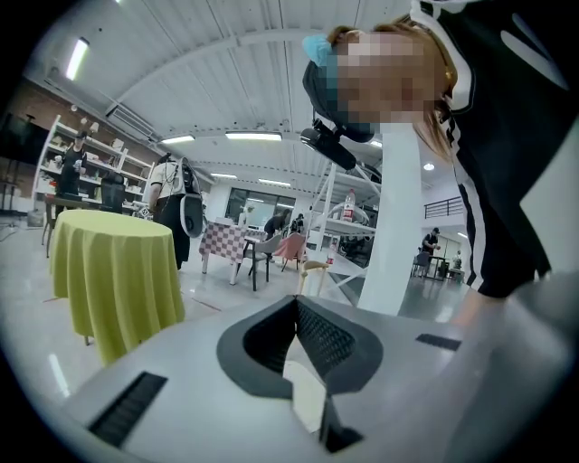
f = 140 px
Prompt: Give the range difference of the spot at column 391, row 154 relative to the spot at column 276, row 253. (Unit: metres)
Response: about -2.08 m

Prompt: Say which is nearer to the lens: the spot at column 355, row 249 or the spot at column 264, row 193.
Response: the spot at column 355, row 249

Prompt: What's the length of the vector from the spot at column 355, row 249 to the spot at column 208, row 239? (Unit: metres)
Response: about 4.12 m

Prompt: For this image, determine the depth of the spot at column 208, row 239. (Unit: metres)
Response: about 1.72 m

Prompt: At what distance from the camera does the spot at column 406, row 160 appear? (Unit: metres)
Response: about 0.84 m

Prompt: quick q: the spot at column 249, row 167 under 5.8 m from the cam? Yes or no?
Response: yes

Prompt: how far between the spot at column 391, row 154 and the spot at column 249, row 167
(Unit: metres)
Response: about 4.66 m

